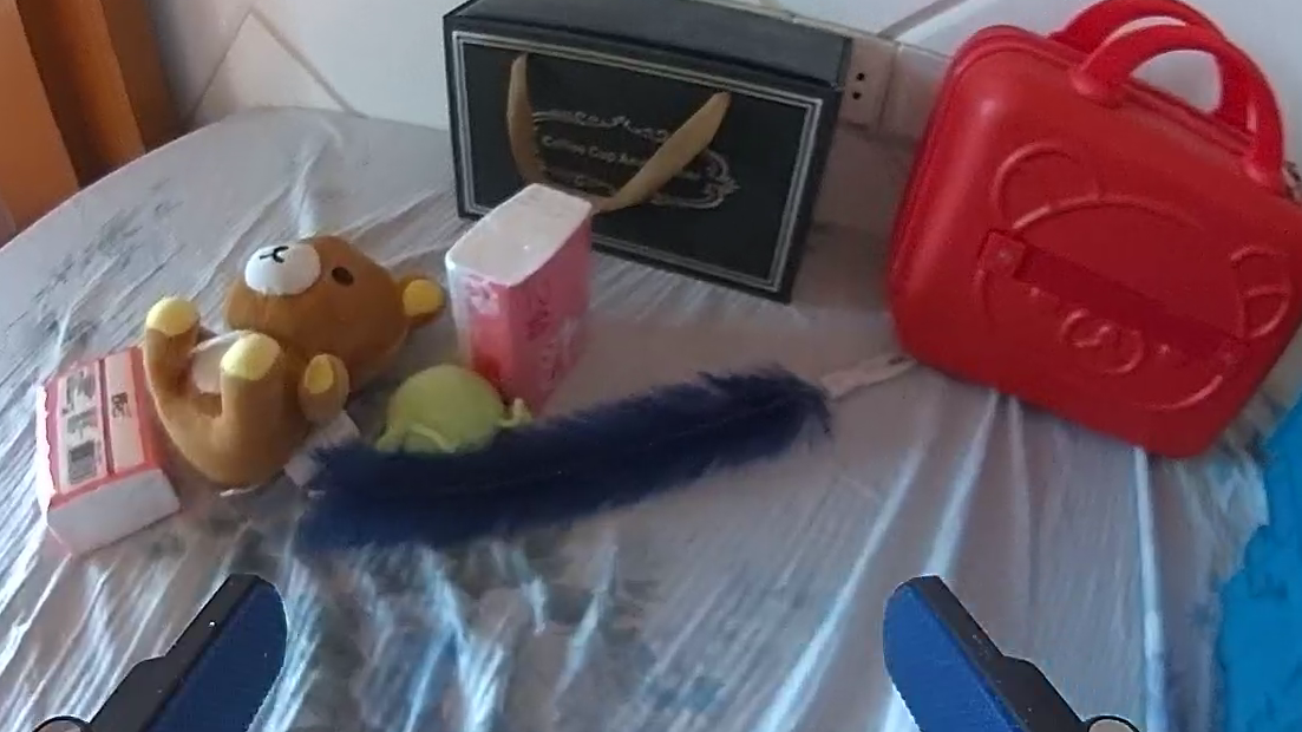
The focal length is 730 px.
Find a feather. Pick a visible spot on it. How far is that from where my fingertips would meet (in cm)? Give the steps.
Where the fingertips would meet: at (591, 569), depth ≈ 12.9 cm
Feather: at (564, 465), depth ≈ 40.6 cm
Ahead = object depth − fingertip depth = 40.6 − 12.9 = 27.7 cm
Right of the fingertips ≈ -1.3 cm
Down from the fingertips ≈ 1.8 cm
Distance = √(ahead² + right² + down²) = √(27.7² + (-1.3)² + 1.8²) = 27.8 cm
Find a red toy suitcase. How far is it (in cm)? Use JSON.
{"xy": [1107, 260], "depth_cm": 34.6}
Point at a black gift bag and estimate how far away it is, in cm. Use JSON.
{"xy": [634, 129], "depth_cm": 46.7}
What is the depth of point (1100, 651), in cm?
33.2
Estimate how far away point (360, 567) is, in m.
0.37
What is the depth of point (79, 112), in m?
0.64
